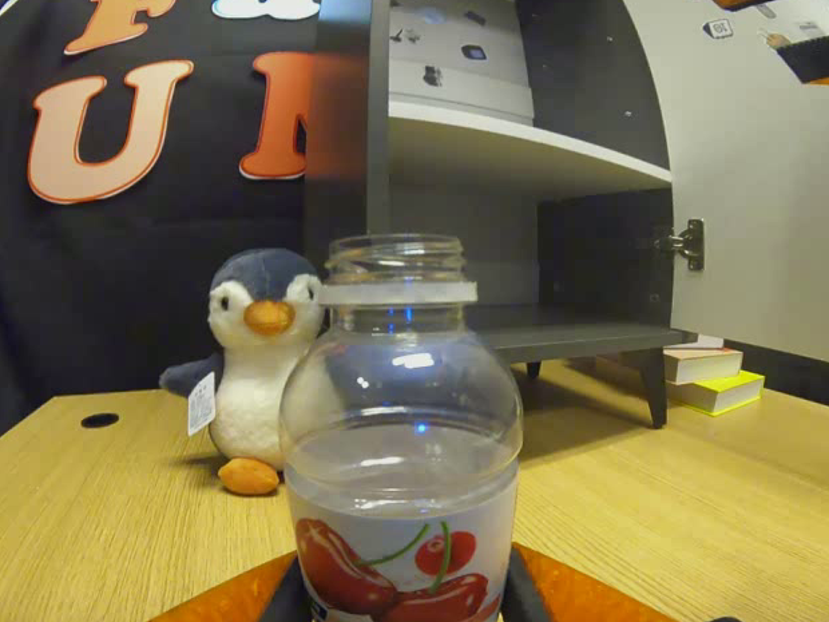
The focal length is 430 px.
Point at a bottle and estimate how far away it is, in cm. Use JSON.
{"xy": [401, 503], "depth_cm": 9.2}
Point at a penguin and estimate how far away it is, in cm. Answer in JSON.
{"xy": [254, 363], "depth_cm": 34.8}
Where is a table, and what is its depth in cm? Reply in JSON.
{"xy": [83, 530], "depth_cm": 25.8}
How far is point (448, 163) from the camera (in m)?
0.392
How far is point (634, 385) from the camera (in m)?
0.604
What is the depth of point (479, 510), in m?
0.095
